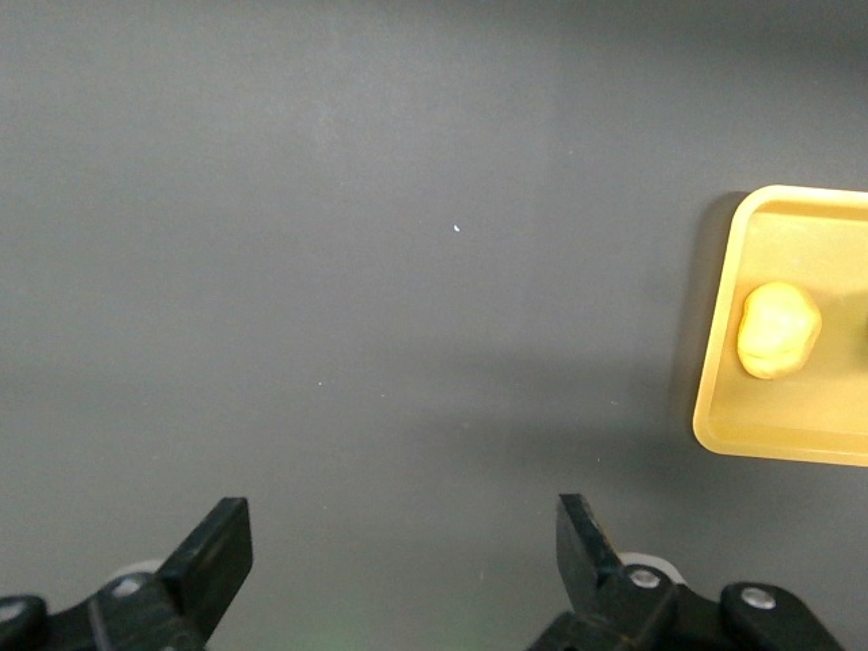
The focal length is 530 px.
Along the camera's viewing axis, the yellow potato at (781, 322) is 475mm out.
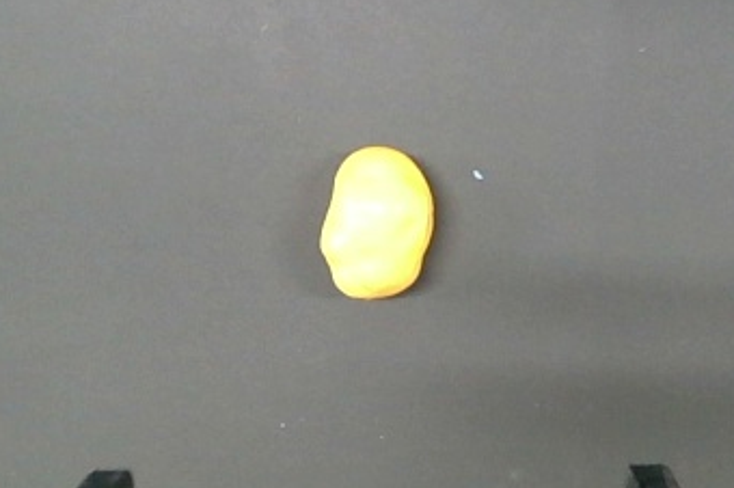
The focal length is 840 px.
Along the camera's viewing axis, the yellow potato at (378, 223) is 497mm out.
